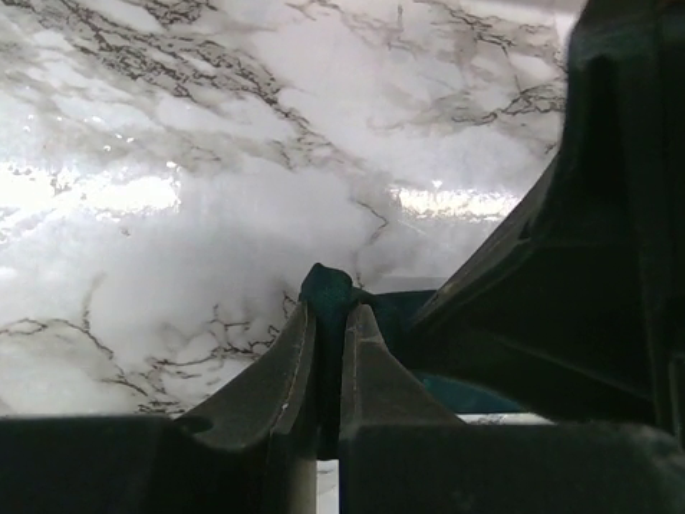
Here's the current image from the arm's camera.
I'm checking: the spot at pixel (582, 0) further than 20 centimetres from the camera?
Answer:
Yep
Length of the straight line joining the spot at pixel (335, 135) and the spot at pixel (16, 46) (centimetres)?
Answer:
~10.6 centimetres
How far is the spot at pixel (335, 135) from where the picture was taken (centimetres)?
Answer:
~20.9 centimetres
How far from the camera would you say the spot at pixel (122, 411) is (centimetres)?
Answer:
~18.8 centimetres
Checking: how far is the spot at pixel (389, 193) from my camera right now (centimetres)?
Answer:
~21.6 centimetres
